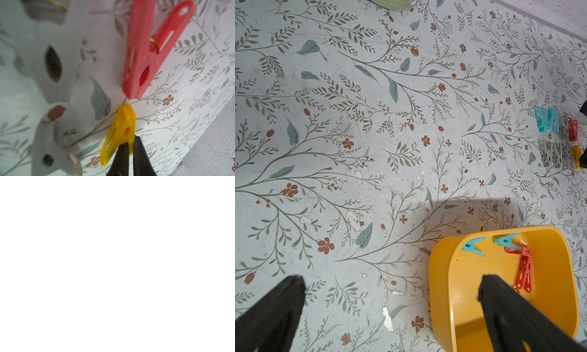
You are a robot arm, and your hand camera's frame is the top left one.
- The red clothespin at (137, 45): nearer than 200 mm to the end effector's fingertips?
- yep
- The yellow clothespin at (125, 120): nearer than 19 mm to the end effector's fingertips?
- nope
